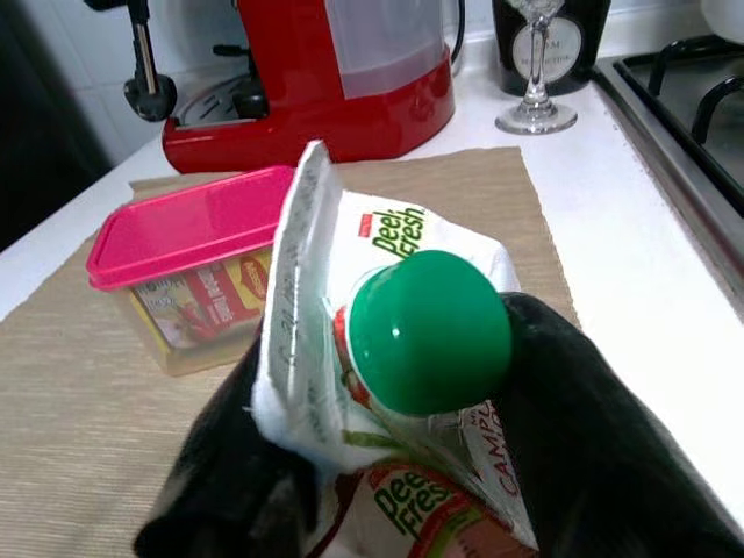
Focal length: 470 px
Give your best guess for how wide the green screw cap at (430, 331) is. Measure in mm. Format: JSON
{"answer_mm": 25}
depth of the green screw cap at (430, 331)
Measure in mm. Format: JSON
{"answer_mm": 68}
